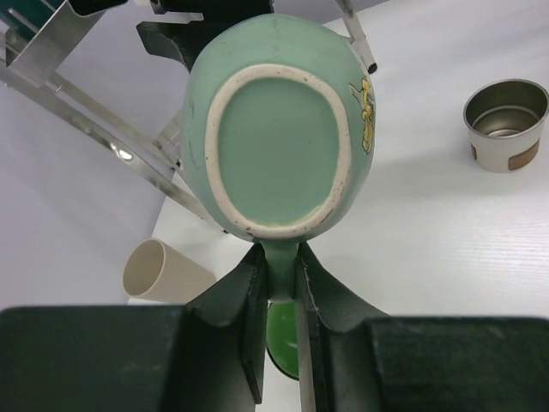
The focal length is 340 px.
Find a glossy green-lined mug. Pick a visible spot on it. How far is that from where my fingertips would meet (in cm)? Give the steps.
Where the fingertips would meet: pixel (281, 249), depth ≈ 14.9 cm
Glossy green-lined mug: pixel (277, 133), depth ≈ 9.1 cm
Forward = object depth − fingertip depth = 9.1 − 14.9 = -5.8 cm
Right of the fingertips ≈ -0.1 cm
Down from the fingertips ≈ -3.9 cm
Straight-line distance = √(forward² + right² + down²) = √((-5.8)² + (-0.1)² + (-3.9)²) = 7.0 cm
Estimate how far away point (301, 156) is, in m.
0.093
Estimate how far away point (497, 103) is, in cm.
38.8
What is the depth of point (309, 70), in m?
0.086
